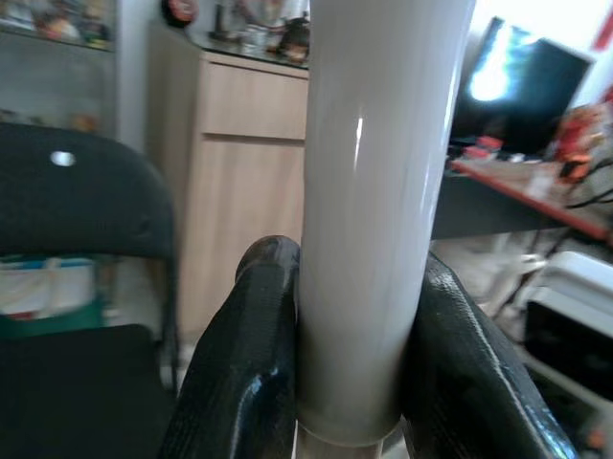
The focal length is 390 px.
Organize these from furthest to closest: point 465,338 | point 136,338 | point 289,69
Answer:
point 289,69, point 136,338, point 465,338

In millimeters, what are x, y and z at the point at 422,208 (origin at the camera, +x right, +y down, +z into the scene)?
(18, -4, 62)

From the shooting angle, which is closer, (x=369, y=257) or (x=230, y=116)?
(x=369, y=257)

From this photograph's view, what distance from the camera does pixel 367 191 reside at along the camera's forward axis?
2.38 inches

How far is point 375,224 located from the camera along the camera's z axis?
0.061 metres

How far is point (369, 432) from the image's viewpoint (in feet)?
0.238

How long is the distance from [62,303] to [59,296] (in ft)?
0.074

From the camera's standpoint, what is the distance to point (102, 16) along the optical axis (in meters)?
0.913

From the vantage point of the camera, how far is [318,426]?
7.3 cm

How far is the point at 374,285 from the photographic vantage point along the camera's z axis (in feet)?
0.204

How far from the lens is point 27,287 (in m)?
0.908

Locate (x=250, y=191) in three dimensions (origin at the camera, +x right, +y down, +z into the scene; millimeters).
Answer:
(-161, -110, 1023)

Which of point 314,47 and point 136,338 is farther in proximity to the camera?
point 136,338

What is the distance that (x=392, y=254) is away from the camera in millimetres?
61

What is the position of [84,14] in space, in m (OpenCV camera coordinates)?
(-0.543, -0.527, 0.909)

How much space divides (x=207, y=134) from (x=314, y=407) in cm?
90.7

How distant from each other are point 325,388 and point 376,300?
0.80 inches

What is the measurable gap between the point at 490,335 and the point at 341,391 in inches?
1.08

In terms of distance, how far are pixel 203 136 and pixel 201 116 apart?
49 mm

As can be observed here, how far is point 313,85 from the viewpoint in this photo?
0.206 ft

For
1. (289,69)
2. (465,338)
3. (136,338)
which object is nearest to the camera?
(465,338)
